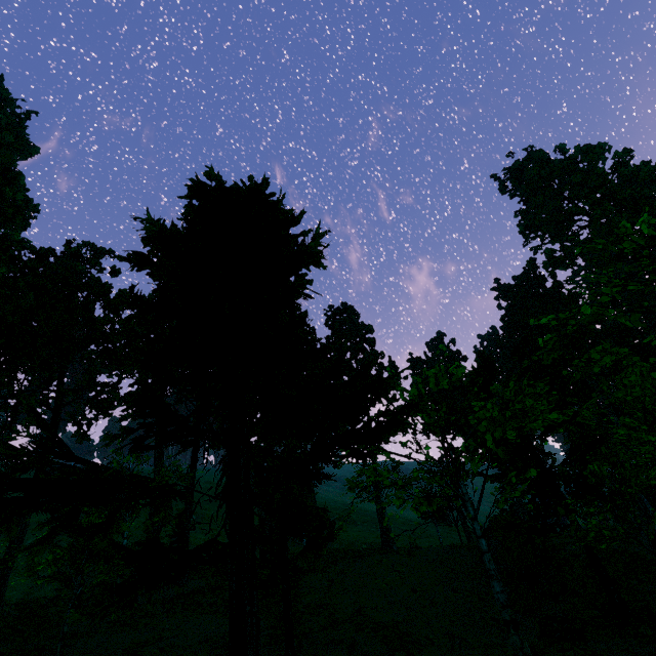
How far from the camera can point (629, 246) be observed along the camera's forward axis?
14547mm

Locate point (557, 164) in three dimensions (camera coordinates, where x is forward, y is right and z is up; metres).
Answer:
(47.06, 32.87, 23.46)

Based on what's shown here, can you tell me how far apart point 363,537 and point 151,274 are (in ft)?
150

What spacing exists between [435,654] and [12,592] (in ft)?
107

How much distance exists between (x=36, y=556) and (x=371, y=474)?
306 inches

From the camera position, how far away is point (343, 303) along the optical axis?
47312 mm

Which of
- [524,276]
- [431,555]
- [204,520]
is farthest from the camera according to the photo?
[524,276]

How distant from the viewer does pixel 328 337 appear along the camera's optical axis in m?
43.6

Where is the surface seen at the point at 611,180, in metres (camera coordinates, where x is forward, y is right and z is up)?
(40.06, 34.62, 17.97)

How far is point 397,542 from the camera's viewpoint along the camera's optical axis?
39.6 meters

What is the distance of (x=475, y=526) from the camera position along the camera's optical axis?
7.84 metres

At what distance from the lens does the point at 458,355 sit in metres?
54.1

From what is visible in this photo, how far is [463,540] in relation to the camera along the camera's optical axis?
152ft

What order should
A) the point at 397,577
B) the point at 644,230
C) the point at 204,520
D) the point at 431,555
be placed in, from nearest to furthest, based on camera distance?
the point at 644,230 → the point at 397,577 → the point at 431,555 → the point at 204,520

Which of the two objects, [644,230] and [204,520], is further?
[204,520]

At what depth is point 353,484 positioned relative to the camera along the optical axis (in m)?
9.33

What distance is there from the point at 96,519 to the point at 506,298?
190ft

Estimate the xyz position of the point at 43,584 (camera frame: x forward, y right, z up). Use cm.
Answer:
(2731, -2369, -2138)

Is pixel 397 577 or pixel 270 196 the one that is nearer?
pixel 270 196

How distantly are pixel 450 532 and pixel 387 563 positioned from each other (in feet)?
138

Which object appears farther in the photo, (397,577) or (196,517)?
(196,517)

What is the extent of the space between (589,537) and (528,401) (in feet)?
26.1

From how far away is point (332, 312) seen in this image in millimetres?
47125
